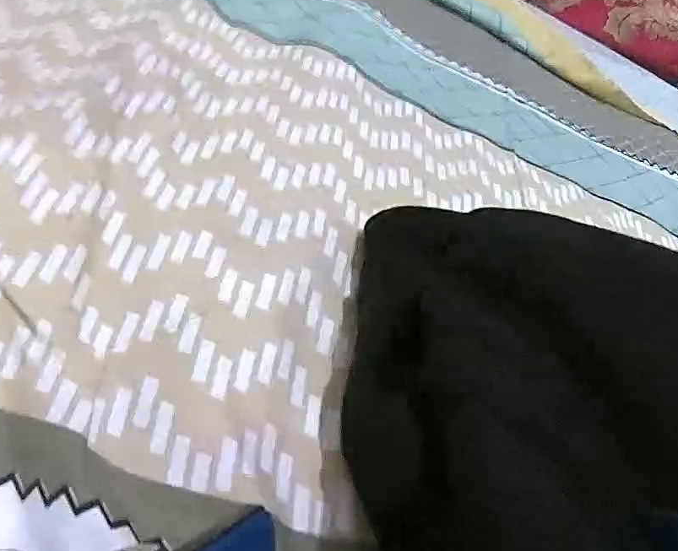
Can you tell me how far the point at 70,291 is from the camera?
17.8cm

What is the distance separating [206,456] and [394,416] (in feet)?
0.175

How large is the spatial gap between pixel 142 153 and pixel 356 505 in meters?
0.149

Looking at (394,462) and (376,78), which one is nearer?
(394,462)

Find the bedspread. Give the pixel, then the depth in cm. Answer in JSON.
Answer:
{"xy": [65, 190], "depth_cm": 19.8}

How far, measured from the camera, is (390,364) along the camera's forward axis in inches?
7.22

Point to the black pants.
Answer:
(595, 409)

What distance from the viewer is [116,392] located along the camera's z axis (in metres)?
0.165

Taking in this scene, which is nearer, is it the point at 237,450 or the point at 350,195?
the point at 237,450

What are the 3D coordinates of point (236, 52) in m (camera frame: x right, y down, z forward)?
(-0.056, -0.114, 0.306)

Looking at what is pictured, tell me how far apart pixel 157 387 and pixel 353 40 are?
0.870 feet

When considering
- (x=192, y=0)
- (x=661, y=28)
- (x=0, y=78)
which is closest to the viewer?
(x=0, y=78)

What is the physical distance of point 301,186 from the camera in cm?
25.6

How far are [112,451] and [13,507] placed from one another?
3.2 centimetres

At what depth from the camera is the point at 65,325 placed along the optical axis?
0.169 metres

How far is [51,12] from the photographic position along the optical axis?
0.268 metres

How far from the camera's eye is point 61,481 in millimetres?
141

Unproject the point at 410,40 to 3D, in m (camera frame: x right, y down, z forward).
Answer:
(0.042, -0.160, 0.404)

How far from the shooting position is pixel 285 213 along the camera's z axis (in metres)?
0.241
